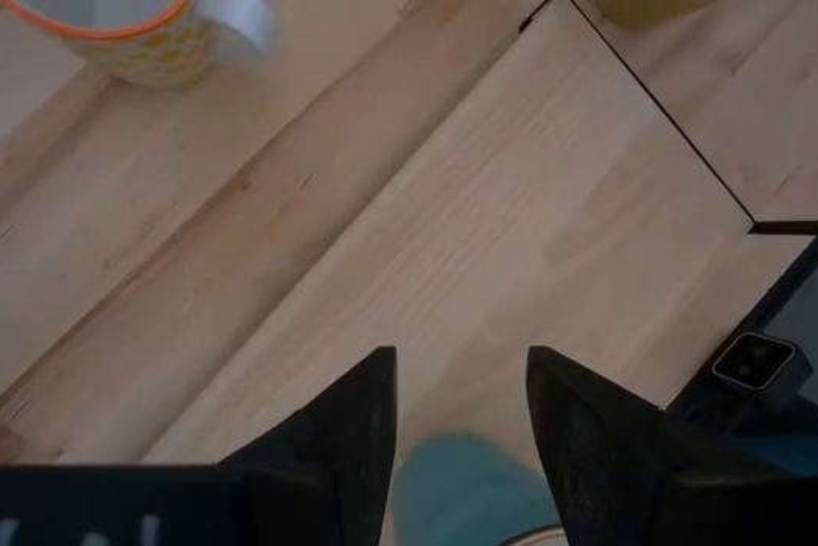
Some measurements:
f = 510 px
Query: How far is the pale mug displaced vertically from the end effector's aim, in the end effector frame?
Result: Up by 7.9 cm.
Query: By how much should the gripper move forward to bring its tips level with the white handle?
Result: Roughly 14.1 cm.
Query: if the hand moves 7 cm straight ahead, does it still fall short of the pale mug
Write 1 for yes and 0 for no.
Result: 1
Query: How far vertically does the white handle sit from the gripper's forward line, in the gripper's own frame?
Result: Up by 8.0 cm.
